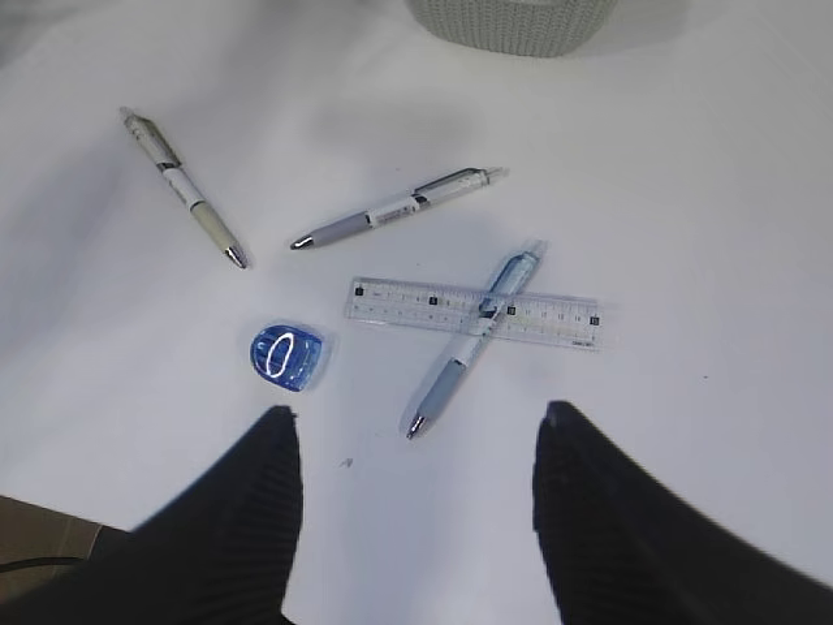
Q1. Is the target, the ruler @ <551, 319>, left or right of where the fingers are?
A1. Right.

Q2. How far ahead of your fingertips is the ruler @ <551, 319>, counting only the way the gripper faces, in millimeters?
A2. About 252 millimeters.

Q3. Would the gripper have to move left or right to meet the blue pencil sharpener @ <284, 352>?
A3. Left.

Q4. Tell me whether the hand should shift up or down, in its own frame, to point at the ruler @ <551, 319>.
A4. Down.

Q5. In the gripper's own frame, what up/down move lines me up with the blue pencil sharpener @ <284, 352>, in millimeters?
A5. Down by 124 millimeters.

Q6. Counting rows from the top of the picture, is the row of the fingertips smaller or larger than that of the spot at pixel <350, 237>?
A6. Larger.

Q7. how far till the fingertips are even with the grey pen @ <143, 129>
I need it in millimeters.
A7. About 354 millimeters.

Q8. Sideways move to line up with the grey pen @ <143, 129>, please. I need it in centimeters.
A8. Left by 17.9 centimeters.

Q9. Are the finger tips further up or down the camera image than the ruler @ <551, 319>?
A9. Down.

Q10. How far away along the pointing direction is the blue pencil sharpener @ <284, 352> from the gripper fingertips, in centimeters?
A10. About 24.2 centimeters.

